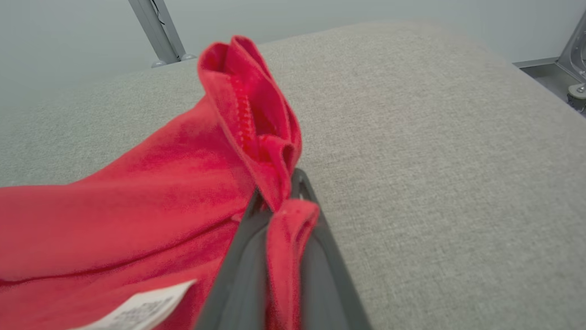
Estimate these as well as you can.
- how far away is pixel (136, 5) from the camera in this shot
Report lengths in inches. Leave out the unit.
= 20.1
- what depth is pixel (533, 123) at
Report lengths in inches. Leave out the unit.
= 7.7
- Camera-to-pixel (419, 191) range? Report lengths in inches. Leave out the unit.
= 6.6
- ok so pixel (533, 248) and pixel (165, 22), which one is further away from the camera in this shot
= pixel (165, 22)
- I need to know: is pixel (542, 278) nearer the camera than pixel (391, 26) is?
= yes
